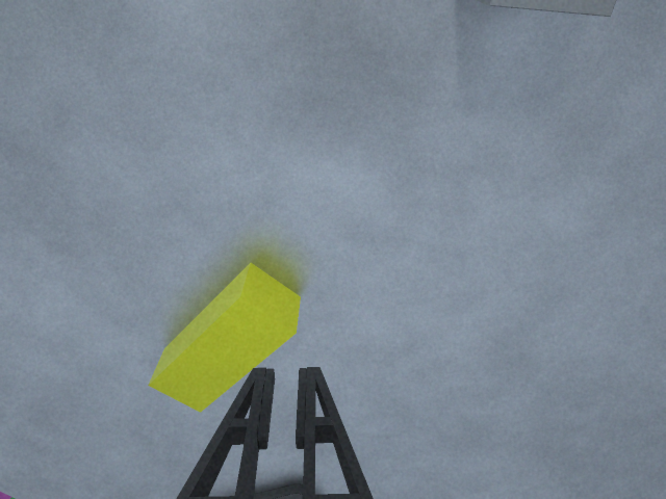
Operator: The block near x=227, y=339 — depth in inches?
Robot: 10 in, roughly.
Operator: Say which is more distant from the camera: the spot at pixel x=568, y=285 or the spot at pixel x=81, y=125.
Robot: That's the spot at pixel x=568, y=285.
Operator: is the spot at pixel x=159, y=334 closer than 9 in to the camera
True or false?
Robot: false
